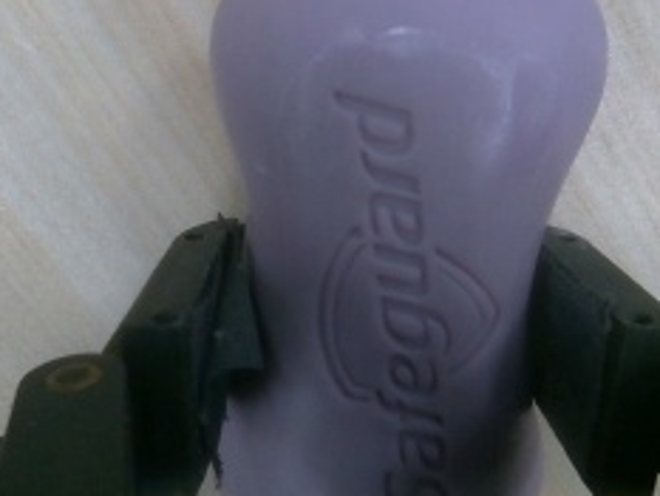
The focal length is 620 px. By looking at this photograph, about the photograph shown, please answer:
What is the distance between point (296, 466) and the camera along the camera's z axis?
78 mm

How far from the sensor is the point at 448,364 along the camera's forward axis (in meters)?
0.073

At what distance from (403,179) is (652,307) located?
0.032 metres

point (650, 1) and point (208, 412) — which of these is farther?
point (650, 1)

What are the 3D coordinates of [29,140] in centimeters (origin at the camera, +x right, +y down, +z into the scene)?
(-5.4, -1.9, 10.8)

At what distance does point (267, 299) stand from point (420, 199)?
2.4 centimetres

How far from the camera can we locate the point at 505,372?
7.7 cm

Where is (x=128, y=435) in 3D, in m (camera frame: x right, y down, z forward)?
(-0.018, 0.017, 0.057)

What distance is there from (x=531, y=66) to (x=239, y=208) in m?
0.061

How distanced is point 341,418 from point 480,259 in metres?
0.025

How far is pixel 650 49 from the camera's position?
104mm

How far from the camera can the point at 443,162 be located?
0.220ft

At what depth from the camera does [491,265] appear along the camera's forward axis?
0.236 feet

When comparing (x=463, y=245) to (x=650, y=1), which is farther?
(x=650, y=1)

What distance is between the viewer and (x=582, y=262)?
0.080 metres

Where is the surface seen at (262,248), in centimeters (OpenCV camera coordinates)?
(-0.9, 0.0, 7.9)

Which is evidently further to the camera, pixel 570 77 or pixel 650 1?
pixel 650 1

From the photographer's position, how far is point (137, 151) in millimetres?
109

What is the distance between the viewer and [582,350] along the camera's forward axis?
0.074m

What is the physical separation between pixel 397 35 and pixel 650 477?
0.188 feet
